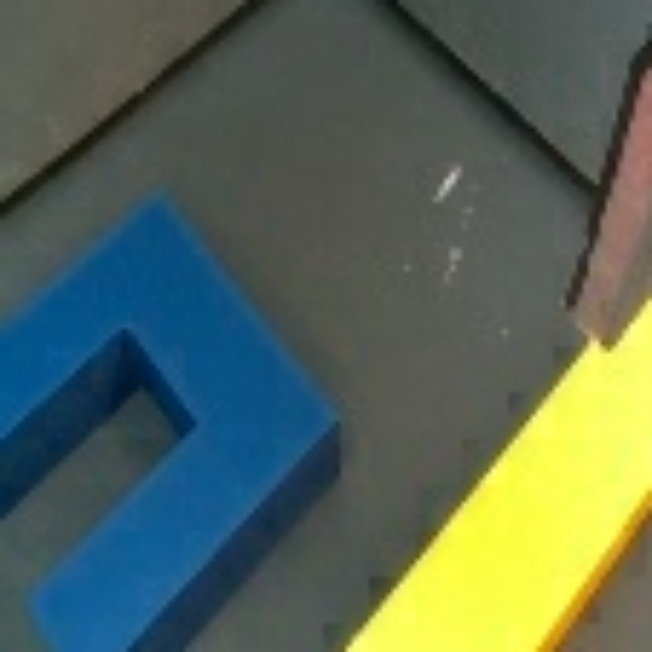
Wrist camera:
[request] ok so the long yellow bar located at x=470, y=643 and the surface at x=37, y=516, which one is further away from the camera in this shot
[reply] surface at x=37, y=516
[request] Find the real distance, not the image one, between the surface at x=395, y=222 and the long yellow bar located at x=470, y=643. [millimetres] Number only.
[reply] 148
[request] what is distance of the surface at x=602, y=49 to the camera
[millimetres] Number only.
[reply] 359
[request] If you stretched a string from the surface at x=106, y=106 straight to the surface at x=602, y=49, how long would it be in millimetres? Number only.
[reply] 207
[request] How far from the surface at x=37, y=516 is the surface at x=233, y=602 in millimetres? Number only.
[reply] 73
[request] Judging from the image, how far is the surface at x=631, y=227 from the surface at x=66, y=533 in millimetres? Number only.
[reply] 237
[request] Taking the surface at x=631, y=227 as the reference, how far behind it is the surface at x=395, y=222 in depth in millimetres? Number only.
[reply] 241
